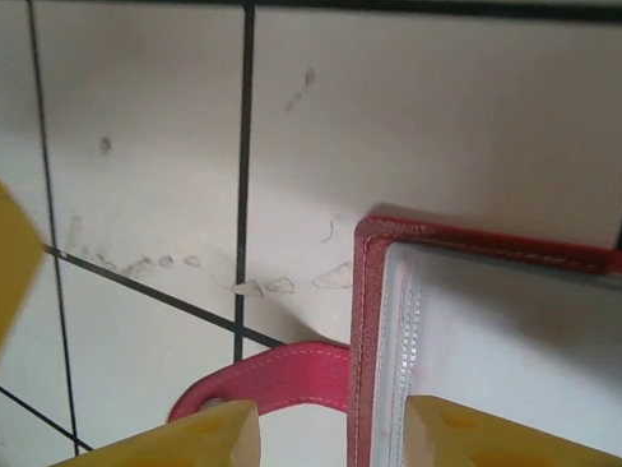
- camera-nearest of point <245, 73> and point <511, 267>: point <511, 267>
- farther from camera (point <202, 263> vs point <368, 457>): point <202, 263>
- distance camera to point <484, 37>: 10.6cm
- distance camera to point <486, 287>: 11.2cm
- depth of point <258, 181>: 14.8cm
- true distance point <511, 267> to point <258, 181>: 7.5cm
- real distance point <368, 457> to point <202, 263>: 8.1cm
- spatial distance point <486, 287> to point <484, 37>: 5.4cm
